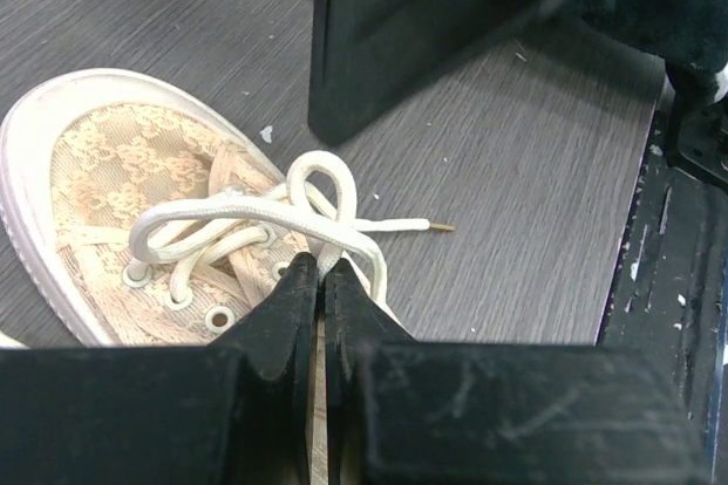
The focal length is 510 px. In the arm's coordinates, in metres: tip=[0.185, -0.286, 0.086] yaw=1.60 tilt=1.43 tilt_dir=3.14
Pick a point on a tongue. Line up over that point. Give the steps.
Tongue: at (236, 169)
Where the gripper would land: (319, 267)
Error right in the picture ~ -0.028 m
Error up in the picture ~ 0.048 m
Picture right, in the arm's axes = (cos(yaw), sin(yaw)) = (cos(1.60), sin(1.60)) = (-0.029, 1.000)
Picture up, in the arm's axes = (-sin(yaw), cos(yaw)) = (-1.000, -0.029)
Move = error right * picture right + error up * picture up = -0.028 * (-0.029, 1.000) + 0.048 * (-1.000, -0.029) = (-0.047, -0.029) m
New position = tip + move = (0.185, -0.286) + (-0.047, -0.029) = (0.138, -0.315) m
Distance to move = sqrt((-0.047)**2 + (-0.029)**2) = 0.055 m
Already lined up (within 0.02 m)? 0.055 >= 0.02, so no
